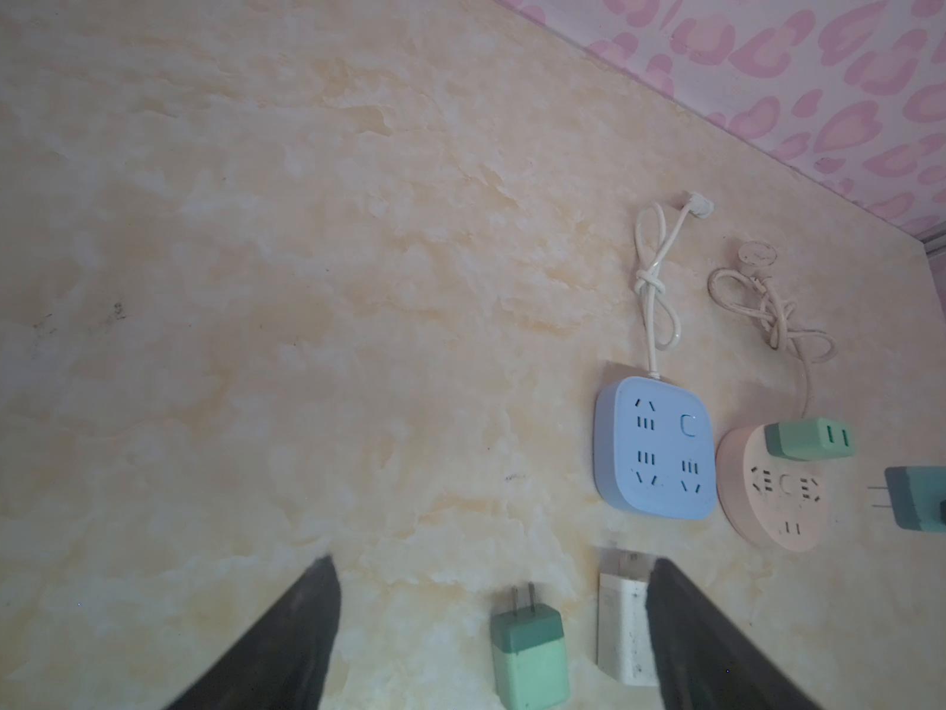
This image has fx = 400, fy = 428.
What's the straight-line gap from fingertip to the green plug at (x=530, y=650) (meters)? 0.186 m
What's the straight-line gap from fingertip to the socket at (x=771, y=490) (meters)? 0.349 m
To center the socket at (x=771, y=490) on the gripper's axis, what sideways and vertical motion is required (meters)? right by 0.244 m, down by 0.160 m
